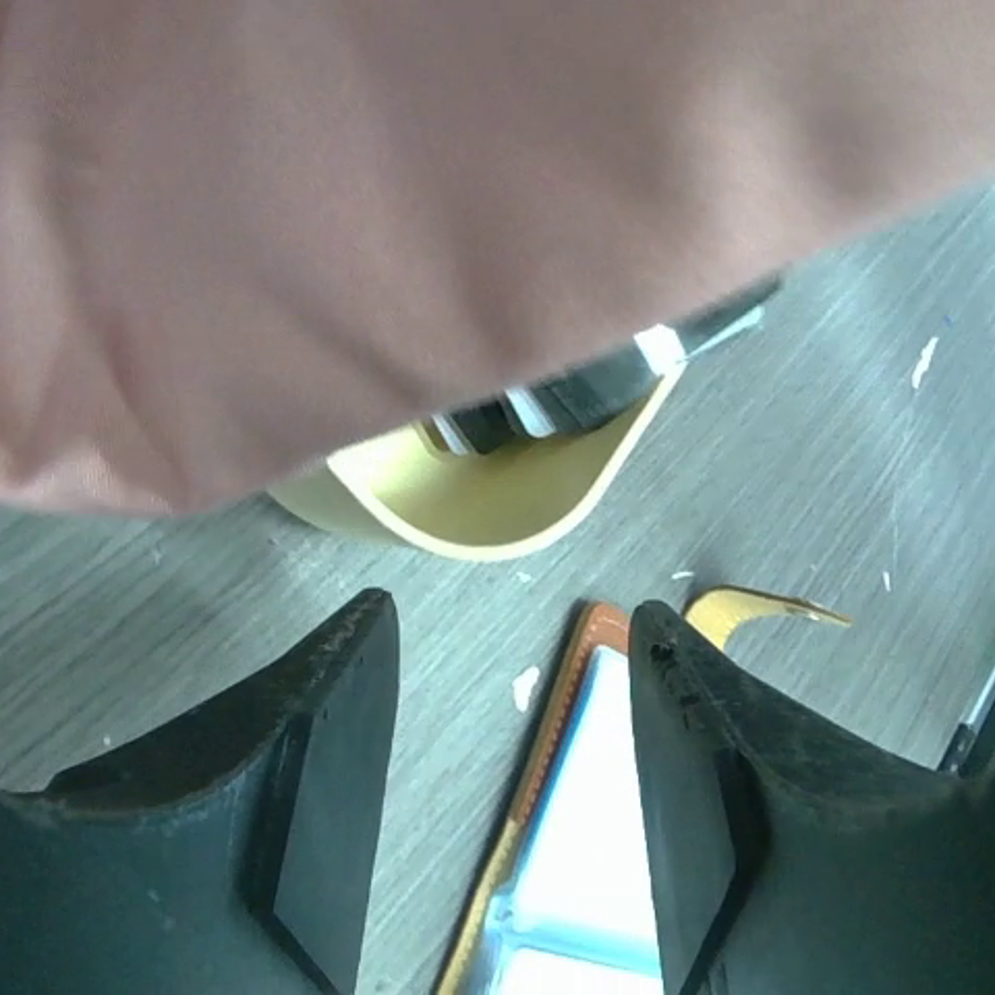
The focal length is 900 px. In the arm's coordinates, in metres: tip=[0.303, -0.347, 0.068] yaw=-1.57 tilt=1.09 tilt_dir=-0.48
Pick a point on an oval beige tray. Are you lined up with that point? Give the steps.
Oval beige tray: pixel (455, 502)
Where the gripper would land if lowered vertically: (355, 595)
Offset right in the image ≈ 0.007 m
Offset up in the image ≈ 0.019 m
Image right, in the arm's axes = (cos(yaw), sin(yaw)) = (cos(-1.57), sin(-1.57)) = (0.001, -1.000)
Image up, in the arm's axes = (-sin(yaw), cos(yaw)) = (1.000, 0.001)
Move = offset right · image right + offset up · image up = 0.007 · (0.001, -1.000) + 0.019 · (1.000, 0.001) = (0.019, -0.007) m
New position = tip + move = (0.303, -0.347) + (0.019, -0.007) = (0.322, -0.354) m
Distance to move = √(0.019² + (-0.007)²) = 0.02025 m
Lined up (within 0.02 m)? 0.02025 ≥ 0.02, so no
